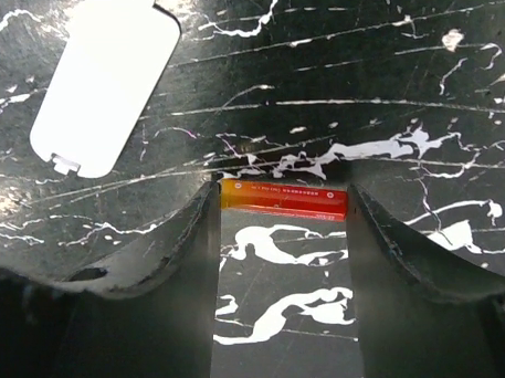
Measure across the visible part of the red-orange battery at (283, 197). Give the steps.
Real size ≈ 1.0 cm
Endpoints: (282, 214), (285, 185)
Apparent size = √((285 - 282)² + (214 - 185)²) = 29 px
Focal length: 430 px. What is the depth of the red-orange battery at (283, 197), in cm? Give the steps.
Distance from the camera = focal length · real size / apparent size = 430 · 1.0 / 29 = 14.8 cm
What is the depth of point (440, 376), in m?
0.064
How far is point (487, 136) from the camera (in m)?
0.151
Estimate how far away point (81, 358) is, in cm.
5.2
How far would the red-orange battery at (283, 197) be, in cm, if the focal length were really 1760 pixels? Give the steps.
Distance from the camera = focal length · real size / apparent size = 1760 · 1.0 / 29 = 60.7 cm
